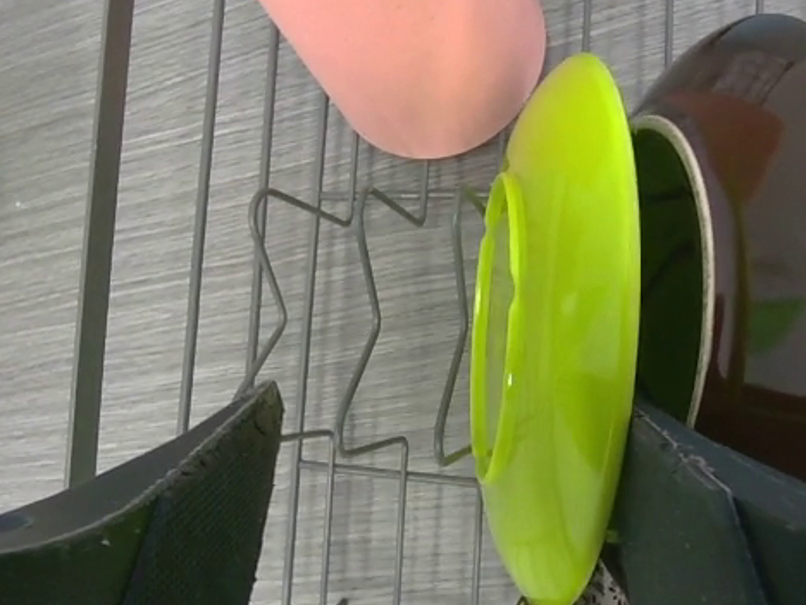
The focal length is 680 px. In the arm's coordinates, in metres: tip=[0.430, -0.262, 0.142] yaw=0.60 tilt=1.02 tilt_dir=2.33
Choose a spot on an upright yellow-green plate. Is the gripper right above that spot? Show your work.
Upright yellow-green plate: pixel (557, 338)
Going straight down, the gripper lands at: (529, 404)
Offset right in the picture ≈ 0.026 m
Offset up in the picture ≈ 0.013 m
Picture right, in the arm's axes = (cos(yaw), sin(yaw)) = (cos(0.60), sin(0.60)) = (0.825, 0.565)
Picture up, in the arm's axes = (-sin(yaw), cos(yaw)) = (-0.565, 0.825)
Move = offset right * picture right + offset up * picture up = 0.026 * (0.825, 0.565) + 0.013 * (-0.565, 0.825) = (0.014, 0.025) m
New position = tip + move = (0.430, -0.262) + (0.014, 0.025) = (0.444, -0.237) m
Length of the move = sqrt(0.014^2 + 0.025^2) = 0.029 m
Lined up (within 0.02 m)? 0.029 >= 0.02, so no
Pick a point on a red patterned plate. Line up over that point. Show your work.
Red patterned plate: pixel (789, 250)
Going straight down, the gripper lands at: (529, 404)
Offset right in the picture ≈ 0.066 m
Offset up in the picture ≈ 0.026 m
Picture right, in the arm's axes = (cos(yaw), sin(yaw)) = (cos(0.60), sin(0.60)) = (0.825, 0.565)
Picture up, in the arm's axes = (-sin(yaw), cos(yaw)) = (-0.565, 0.825)
Move = offset right * picture right + offset up * picture up = 0.066 * (0.825, 0.565) + 0.026 * (-0.565, 0.825) = (0.040, 0.059) m
New position = tip + move = (0.430, -0.262) + (0.040, 0.059) = (0.470, -0.203) m
Length of the move = sqrt(0.040^2 + 0.059^2) = 0.071 m
Lined up before moving (within 0.02 m)? 0.071 >= 0.02, so no
